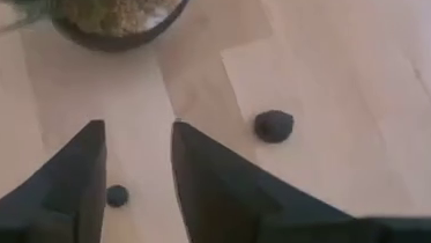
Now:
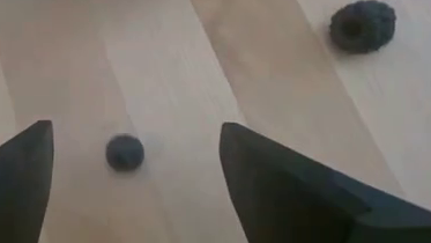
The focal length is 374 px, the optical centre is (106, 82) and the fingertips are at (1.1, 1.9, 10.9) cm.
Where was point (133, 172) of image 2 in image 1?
[121, 207]
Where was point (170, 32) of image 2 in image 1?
[153, 118]
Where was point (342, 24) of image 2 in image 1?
[259, 124]
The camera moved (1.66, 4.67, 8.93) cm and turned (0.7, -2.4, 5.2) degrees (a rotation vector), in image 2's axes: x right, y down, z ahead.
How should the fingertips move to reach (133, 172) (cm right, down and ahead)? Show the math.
Same point in image 1: (121, 207)
Lens distortion: small
Corrected for the turn = (121, 207) rotated by (-0.7, 2.4, -5.2) degrees = (148, 210)
Shift in y = 210 - 172 = 38 px
Pixels from centre = 210 - 82 = 128 px
Depth = (focal length × move down - pixels from centre × move ahead) / shift = (374 × 4.67 - 128 × 8.93) / 38 = (1746.58 - 1143.04) / 38 = 603.54 / 38 = 15.9 cm
Right of the camera = (x - centre x) × depth / focal length = (133 - 106) × 15.9 / 374 = 1.1 cm
Down from the camera = (y - centre y) × depth / focal length = (172 - 82) × 15.9 / 374 = 3.8 cm
From the fingertips = (right, down, depth) - fingertips = (1.1, 3.8, 15.9) - (1.1, 1.9, 10.9) = (0.0, 1.9, 5.0) cm
Would closing now pinch that exact spot? no
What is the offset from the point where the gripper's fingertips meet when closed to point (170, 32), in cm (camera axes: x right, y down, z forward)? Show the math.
Same point in image 1: (153, 118)
Lens distortion: small
Corrected for the turn = (153, 118) rotated by (-0.7, 2.4, -5.2) degrees = (172, 118)
Shift in y = 118 - 32 = 86 px
Pixels from centre = 118 - 82 = 36 px
Depth = (focal length × move down - pixels from centre × move ahead) / shift = (374 × 4.67 - 36 × 8.93) / 86 = (1746.58 - 321.48) / 86 = 1425.1 / 86 = 16.6 cm
Right of the camera = (x - centre x) × depth / focal length = (170 - 106) × 16.6 / 374 = 2.8 cm
Down from the camera = (y - centre y) × depth / focal length = (32 - 82) × 16.6 / 374 = -2.2 cm
From the fingertips = (right, down, depth) - fingertips = (2.8, -2.2, 16.6) - (1.1, 1.9, 10.9) = (1.7, -4.1, 5.7) cm
Would closing now pinch that exact spot? no
